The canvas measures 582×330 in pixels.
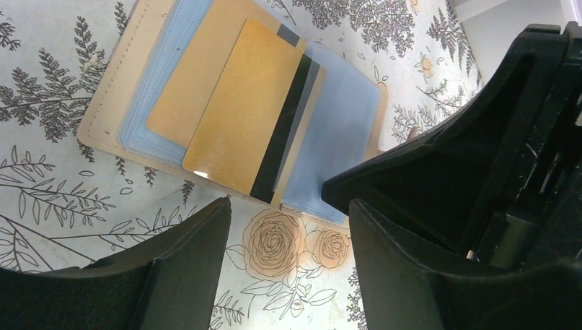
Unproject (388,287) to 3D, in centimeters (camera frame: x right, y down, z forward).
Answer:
(2.9, 3.7, 9.2)

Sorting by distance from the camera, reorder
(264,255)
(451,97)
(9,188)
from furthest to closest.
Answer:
1. (451,97)
2. (264,255)
3. (9,188)

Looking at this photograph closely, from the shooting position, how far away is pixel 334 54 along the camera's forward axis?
0.631 feet

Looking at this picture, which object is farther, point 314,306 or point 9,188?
point 314,306

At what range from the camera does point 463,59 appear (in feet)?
0.93

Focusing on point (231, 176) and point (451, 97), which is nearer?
point (231, 176)

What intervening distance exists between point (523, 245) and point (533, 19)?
0.757 ft

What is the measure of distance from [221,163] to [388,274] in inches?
3.64

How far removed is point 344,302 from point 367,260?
9.5 cm

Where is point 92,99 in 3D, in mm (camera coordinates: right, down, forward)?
(-85, -28, 133)

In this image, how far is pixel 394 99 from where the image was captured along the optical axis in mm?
231

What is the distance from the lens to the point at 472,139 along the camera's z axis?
104 millimetres

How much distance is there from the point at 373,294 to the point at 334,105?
0.370 feet

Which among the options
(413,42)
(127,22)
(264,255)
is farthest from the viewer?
(413,42)

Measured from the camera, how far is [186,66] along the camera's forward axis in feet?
0.48

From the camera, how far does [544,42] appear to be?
0.08m

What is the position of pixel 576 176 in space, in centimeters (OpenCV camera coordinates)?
(7.5, 0.3, 7.9)

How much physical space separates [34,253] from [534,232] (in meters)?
0.18

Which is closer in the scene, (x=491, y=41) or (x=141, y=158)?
(x=141, y=158)

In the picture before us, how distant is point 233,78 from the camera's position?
156mm

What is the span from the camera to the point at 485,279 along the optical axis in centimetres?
4.6

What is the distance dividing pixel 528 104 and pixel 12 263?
182 millimetres

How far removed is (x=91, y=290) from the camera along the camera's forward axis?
0.160ft
